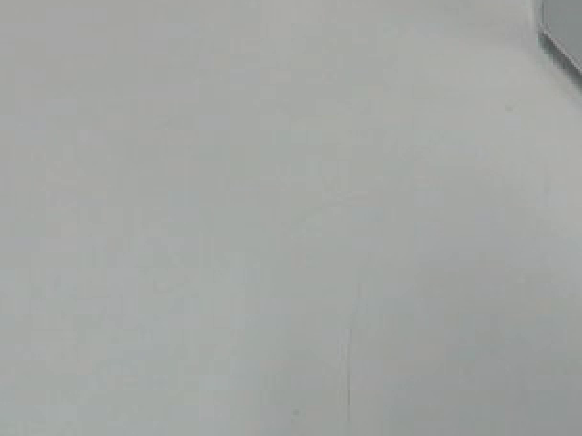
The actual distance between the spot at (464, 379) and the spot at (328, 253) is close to 8cm.
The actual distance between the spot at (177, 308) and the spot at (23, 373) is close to 7cm.
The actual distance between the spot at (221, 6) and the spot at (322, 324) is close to 21cm.
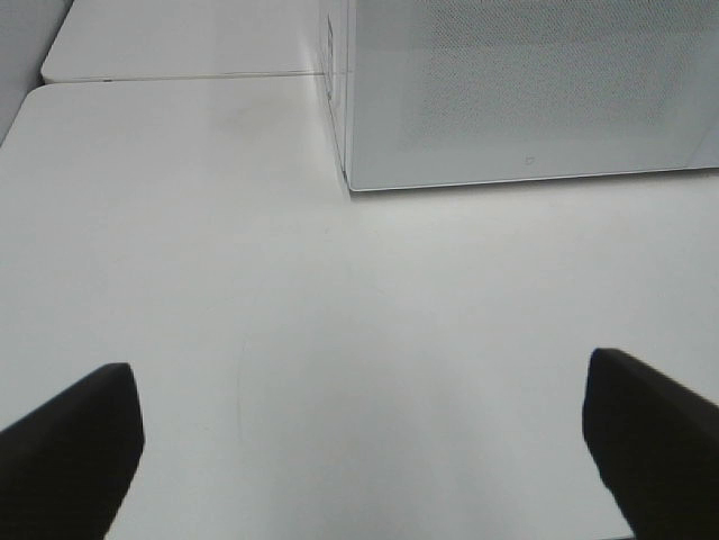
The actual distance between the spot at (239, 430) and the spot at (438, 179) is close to 23cm.
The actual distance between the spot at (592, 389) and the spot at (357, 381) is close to 23cm.
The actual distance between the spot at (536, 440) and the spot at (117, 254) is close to 30cm.
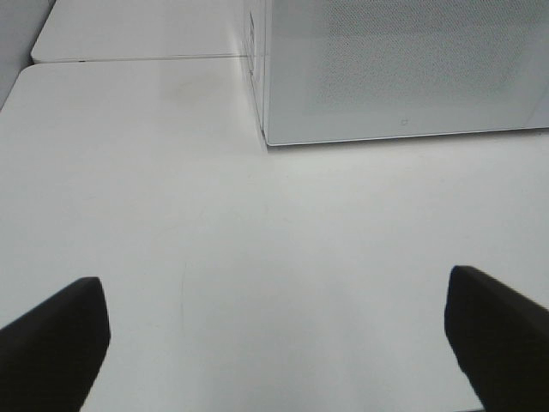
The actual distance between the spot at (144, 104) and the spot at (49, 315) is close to 42cm.
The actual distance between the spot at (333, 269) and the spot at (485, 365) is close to 25cm.
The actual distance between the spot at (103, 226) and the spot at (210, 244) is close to 10cm.
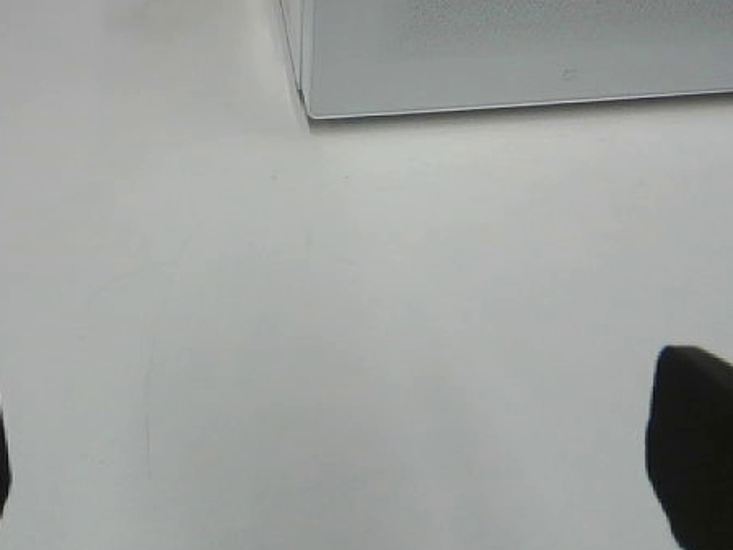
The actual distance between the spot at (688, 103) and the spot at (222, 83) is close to 27cm.
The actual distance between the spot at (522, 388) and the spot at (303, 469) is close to 10cm.
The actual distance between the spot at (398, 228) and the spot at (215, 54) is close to 17cm.
